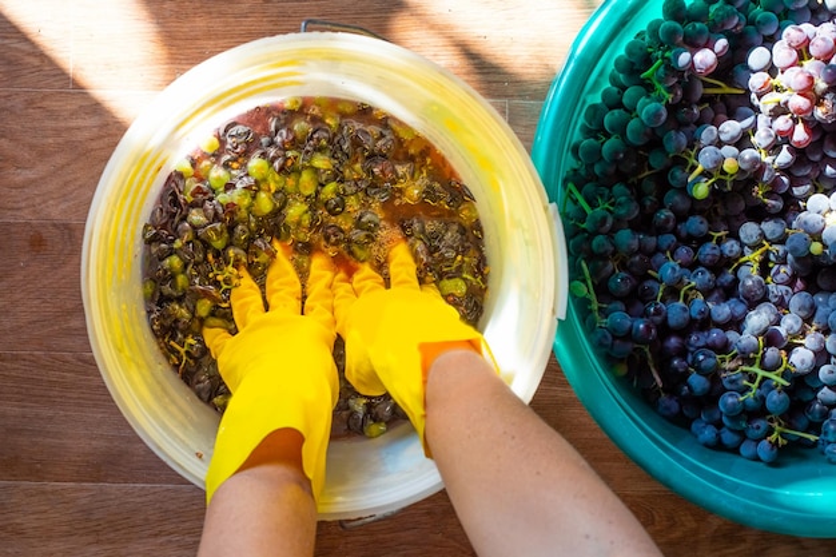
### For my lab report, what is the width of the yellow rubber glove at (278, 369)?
Around 103 millimeters, I'd say.

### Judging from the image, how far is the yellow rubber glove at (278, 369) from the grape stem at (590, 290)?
About 275 millimeters.

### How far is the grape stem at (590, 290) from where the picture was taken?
It's 1046 millimeters away.

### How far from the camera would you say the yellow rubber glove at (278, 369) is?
992 millimeters, roughly.

